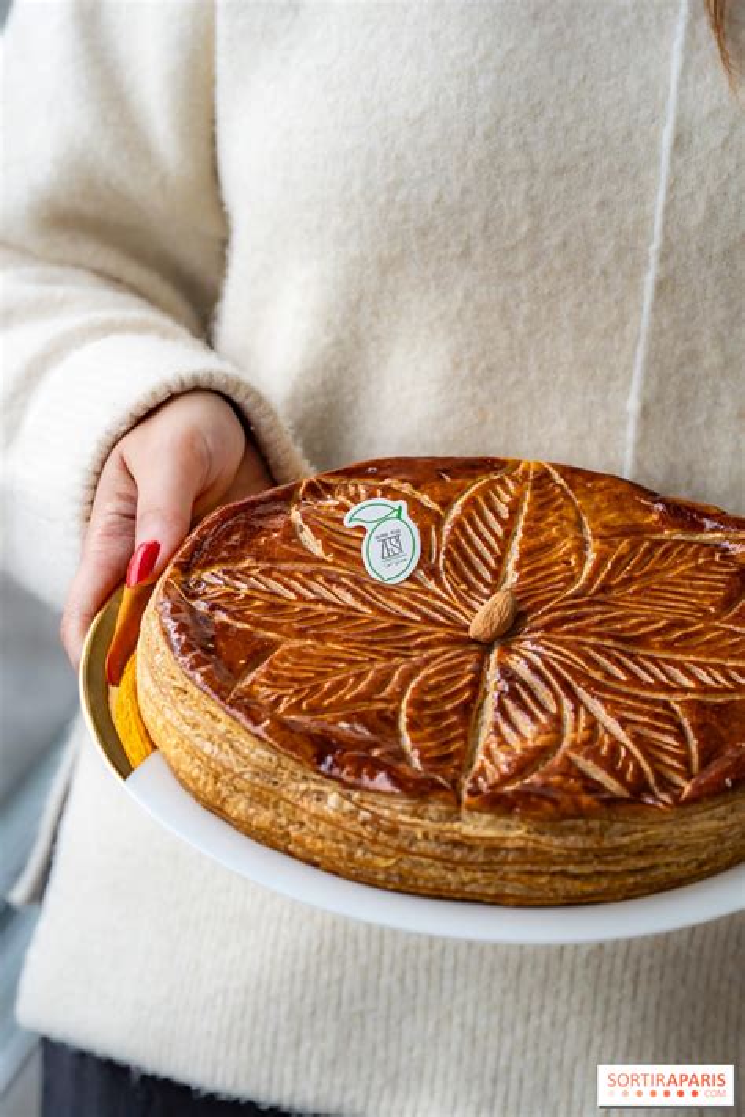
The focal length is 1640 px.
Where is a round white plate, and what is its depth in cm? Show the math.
Position in the image: (423, 908)
Opposite edges: (126, 786), (739, 908)
Apparent span = sqrt((739 - 126)^2 + (908 - 786)^2) = 625 px
Actual span: about 21.5 cm
Distance from the camera = focal length * actual span / apparent span = 1640 * 21.5 / 625 = 56.4 cm
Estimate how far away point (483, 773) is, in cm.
56.9
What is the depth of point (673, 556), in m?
0.67
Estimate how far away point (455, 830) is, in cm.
56.2
